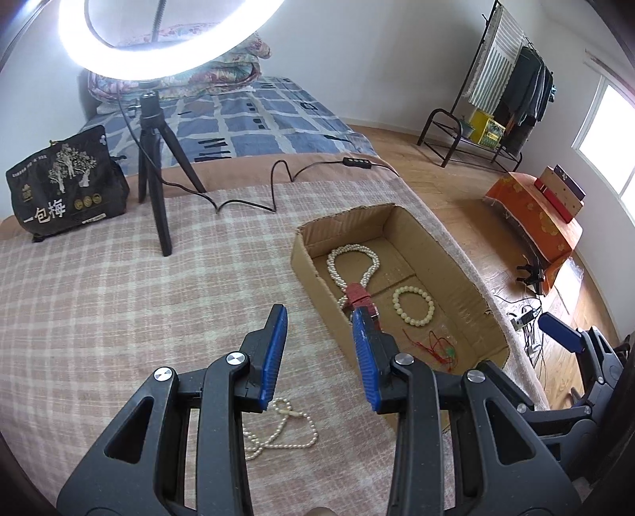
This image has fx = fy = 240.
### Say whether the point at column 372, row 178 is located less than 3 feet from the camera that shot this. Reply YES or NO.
YES

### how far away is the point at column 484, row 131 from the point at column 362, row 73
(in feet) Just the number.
3.6

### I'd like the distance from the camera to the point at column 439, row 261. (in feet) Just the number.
1.0

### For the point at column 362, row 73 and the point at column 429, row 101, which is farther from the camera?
point at column 429, row 101

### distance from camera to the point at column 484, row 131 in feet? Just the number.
4.9

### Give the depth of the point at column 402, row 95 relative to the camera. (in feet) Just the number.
5.1

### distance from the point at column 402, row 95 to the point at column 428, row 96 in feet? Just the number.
0.9

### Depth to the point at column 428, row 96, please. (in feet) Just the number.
5.2

